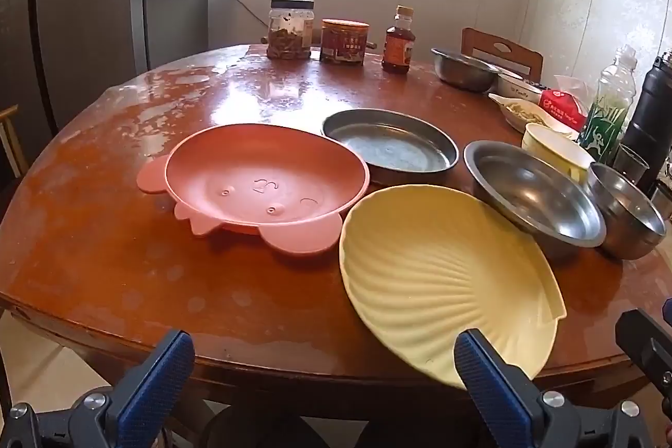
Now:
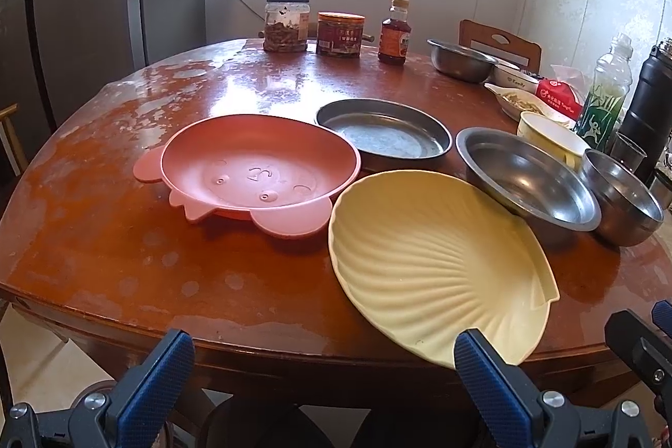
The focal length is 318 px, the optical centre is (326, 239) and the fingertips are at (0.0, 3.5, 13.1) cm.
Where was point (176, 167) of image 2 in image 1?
[180, 177]
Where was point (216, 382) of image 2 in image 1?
[218, 395]
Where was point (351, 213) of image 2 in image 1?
[360, 228]
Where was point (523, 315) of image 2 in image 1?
[530, 332]
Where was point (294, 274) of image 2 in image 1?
[302, 291]
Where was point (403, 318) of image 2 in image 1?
[412, 336]
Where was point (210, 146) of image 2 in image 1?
[215, 156]
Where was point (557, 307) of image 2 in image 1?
[563, 323]
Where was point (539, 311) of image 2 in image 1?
[546, 328]
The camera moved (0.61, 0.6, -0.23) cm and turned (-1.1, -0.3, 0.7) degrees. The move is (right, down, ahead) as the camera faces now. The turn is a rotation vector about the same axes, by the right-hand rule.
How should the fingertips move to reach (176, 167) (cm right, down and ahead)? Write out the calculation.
Same point in image 1: (180, 177)
Lens distortion: too large to triangulate
Depth ≈ 21.9 cm
Right of the camera ≈ -11.5 cm
Down from the camera ≈ -5.6 cm
Offset = (right, down, depth) - fingertips = (-11.5, -5.6, 21.9) - (0.0, 3.5, 13.1) = (-11.5, -9.1, 8.8) cm
Would the fingertips close on that exact spot? no
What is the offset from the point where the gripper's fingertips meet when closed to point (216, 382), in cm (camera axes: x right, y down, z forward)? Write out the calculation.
Same point in image 1: (218, 395)
Lens distortion: too large to triangulate
Depth ≈ 16.5 cm
Right of the camera ≈ -6.5 cm
Down from the camera ≈ 8.3 cm
Offset = (right, down, depth) - fingertips = (-6.5, 8.3, 16.5) - (0.0, 3.5, 13.1) = (-6.5, 4.8, 3.4) cm
Would the fingertips close on that exact spot? no
